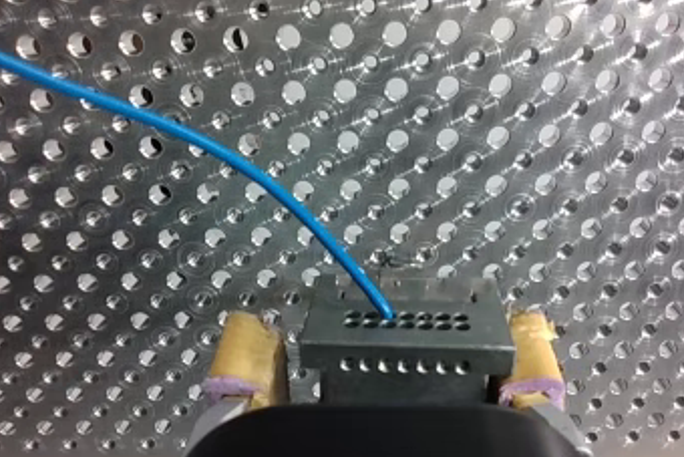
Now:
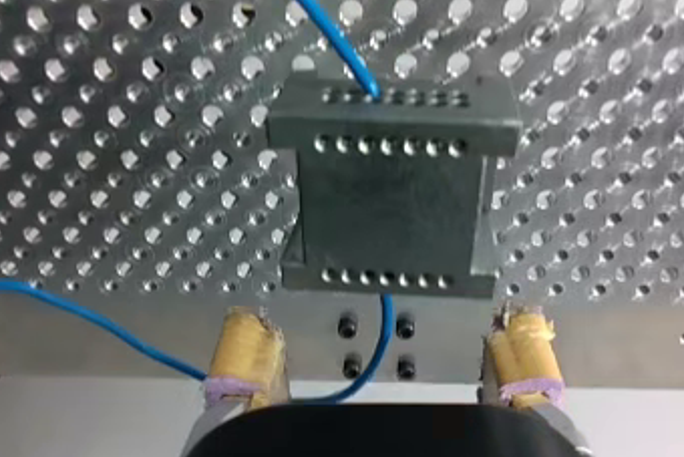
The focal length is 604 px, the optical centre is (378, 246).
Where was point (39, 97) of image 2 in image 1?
[58, 263]
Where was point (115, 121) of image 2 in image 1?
[128, 285]
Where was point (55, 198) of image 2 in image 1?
[62, 358]
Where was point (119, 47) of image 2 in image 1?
[137, 220]
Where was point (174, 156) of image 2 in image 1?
[181, 316]
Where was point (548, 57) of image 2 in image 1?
[527, 225]
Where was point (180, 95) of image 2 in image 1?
[192, 262]
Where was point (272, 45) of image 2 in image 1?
[280, 217]
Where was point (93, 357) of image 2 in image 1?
out of view
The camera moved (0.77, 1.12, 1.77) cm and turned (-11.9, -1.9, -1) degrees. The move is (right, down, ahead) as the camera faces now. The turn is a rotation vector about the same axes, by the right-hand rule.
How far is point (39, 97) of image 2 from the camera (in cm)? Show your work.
Same point in image 1: (58, 263)
Lens distortion: small
Corrected for the turn = (58, 263) rotated by (11.9, 1.9, 1) degrees = (79, 132)
Shift in x = 79 - 39 = 40 px
Pixels from centre = 79 - 378 = -299 px
Depth = (focal length · move right - pixels from centre · move ahead) / shift = (604 · 0.77 - (-299) · 1.77) / 40 = (465.08 - (-529.23)) / 40 = 994.31 / 40 = 24.9 cm
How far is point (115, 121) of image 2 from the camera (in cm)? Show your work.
Same point in image 1: (128, 285)
Lens distortion: small
Corrected for the turn = (128, 285) rotated by (11.9, 1.9, 1) degrees = (150, 155)
Shift in x = 150 - 115 = 35 px
Pixels from centre = 150 - 378 = -228 px
Depth = (focal length · move right - pixels from centre · move ahead) / shift = (604 · 0.77 - (-228) · 1.77) / 35 = (465.08 - (-403.56)) / 35 = 868.64 / 35 = 24.8 cm
